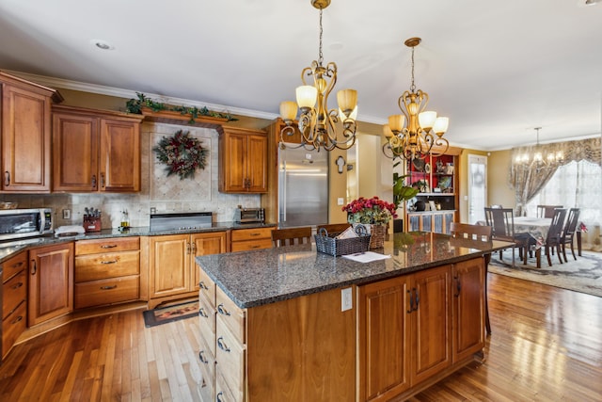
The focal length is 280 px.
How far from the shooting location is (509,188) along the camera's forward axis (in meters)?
7.72

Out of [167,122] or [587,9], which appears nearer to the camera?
[587,9]

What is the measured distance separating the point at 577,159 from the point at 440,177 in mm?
2866

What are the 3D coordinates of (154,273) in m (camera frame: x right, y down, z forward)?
(-1.70, 0.84, 3.29)

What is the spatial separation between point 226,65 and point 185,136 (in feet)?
4.67

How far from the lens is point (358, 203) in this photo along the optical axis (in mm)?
2201

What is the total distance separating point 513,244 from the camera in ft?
8.94

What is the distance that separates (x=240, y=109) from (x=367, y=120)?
2.16m

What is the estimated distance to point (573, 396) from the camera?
1.86m

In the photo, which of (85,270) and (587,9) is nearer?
(587,9)

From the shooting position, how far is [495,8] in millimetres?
2068

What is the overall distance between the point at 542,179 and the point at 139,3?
8.87 metres

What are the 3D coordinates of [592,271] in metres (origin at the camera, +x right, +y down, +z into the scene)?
(4.84, 1.17, 4.69)

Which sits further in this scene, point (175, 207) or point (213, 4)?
point (175, 207)

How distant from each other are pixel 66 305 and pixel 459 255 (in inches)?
144

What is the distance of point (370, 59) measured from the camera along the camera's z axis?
2.82m

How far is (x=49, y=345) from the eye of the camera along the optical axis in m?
2.52

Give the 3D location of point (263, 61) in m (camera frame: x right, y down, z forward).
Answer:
(-0.38, -1.42, 2.87)

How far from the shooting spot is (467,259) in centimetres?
204

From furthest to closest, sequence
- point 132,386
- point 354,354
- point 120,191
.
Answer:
point 120,191 → point 132,386 → point 354,354

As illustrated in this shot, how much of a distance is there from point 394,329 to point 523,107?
4.61 meters

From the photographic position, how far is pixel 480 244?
7.77ft

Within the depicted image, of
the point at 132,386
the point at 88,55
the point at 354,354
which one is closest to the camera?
the point at 354,354
